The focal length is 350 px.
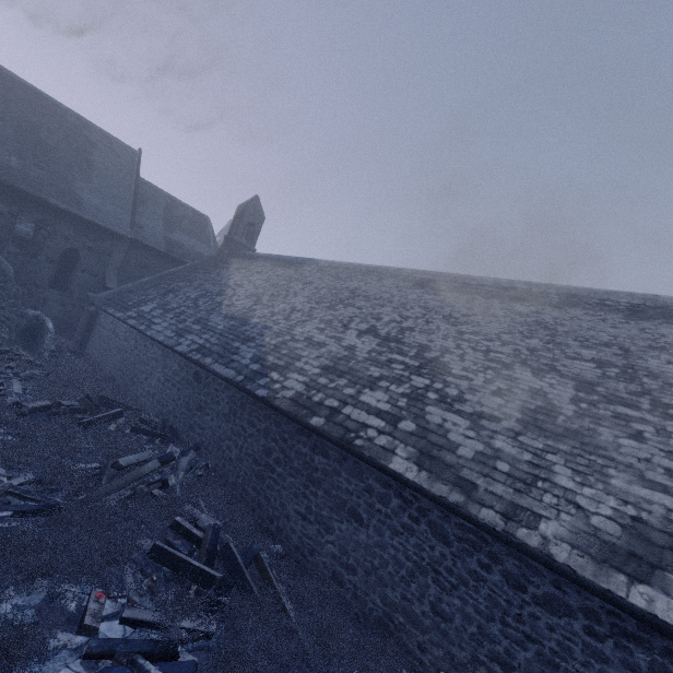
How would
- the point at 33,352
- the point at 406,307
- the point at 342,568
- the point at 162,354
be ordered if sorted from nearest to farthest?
the point at 342,568
the point at 406,307
the point at 162,354
the point at 33,352

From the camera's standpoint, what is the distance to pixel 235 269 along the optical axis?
65.2 ft

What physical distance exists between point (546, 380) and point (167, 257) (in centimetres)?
2336

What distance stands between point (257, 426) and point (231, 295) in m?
8.76

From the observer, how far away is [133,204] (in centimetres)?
2210

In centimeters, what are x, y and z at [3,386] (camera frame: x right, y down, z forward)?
(-1045, 157, 1085)

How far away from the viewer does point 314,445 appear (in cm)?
773

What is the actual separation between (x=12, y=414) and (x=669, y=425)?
47.6 ft

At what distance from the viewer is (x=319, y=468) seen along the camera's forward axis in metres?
7.48

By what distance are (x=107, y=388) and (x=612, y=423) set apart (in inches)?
626

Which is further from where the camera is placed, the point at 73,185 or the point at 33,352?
the point at 73,185

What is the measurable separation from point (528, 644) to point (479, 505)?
1.72 m

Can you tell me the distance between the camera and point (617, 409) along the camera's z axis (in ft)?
22.3

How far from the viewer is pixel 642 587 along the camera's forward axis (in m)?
4.22

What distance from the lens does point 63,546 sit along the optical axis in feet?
17.3

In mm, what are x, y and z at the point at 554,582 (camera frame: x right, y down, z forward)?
(2933, 3318, 4717)

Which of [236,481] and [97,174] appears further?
[97,174]

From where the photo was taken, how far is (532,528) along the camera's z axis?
5020mm

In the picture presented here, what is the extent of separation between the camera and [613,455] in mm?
5892

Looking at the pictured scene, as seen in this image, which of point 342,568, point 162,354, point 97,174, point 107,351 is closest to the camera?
point 342,568

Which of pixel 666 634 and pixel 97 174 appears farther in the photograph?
pixel 97 174

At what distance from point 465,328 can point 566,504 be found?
585 cm

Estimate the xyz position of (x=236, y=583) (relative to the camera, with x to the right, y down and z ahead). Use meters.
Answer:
(-1.65, 4.09, 5.72)
